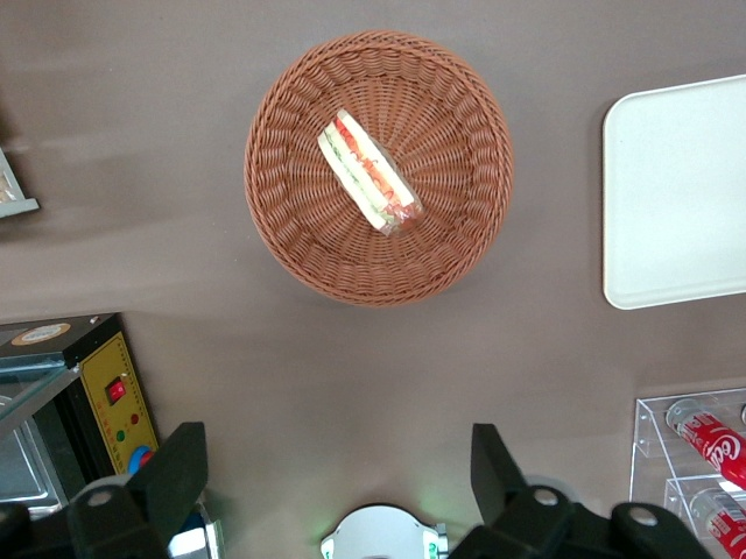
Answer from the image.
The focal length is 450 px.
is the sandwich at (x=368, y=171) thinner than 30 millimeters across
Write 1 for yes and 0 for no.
0
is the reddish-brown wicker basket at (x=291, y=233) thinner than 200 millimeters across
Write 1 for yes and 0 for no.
0
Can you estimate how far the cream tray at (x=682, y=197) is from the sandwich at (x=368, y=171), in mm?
397
